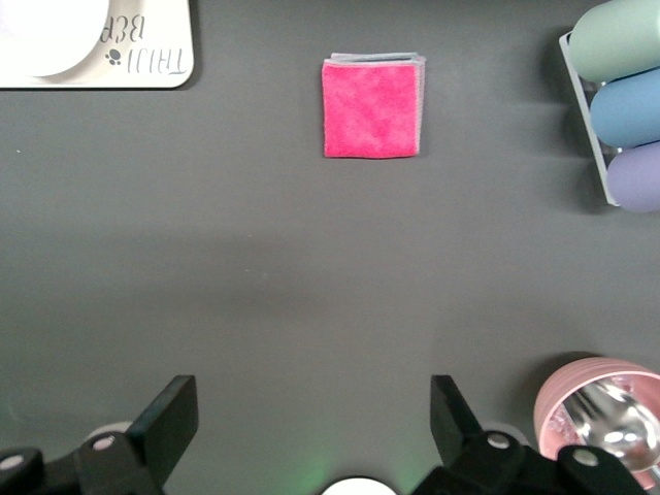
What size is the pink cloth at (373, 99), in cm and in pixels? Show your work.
True size ≈ 12.5 cm
Edge pixels: (373, 55), (373, 158)
Size in the image = 158 − 55 = 103 px
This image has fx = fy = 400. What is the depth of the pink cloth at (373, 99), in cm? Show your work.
Depth = focal length × true size / size in the image = 400 × 12.5 / 103 = 48.5 cm
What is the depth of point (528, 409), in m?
0.62
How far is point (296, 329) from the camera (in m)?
0.61
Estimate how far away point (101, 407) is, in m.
0.67
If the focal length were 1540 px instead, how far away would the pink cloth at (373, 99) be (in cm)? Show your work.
Depth = focal length × true size / size in the image = 1540 × 12.5 / 103 = 186.9 cm
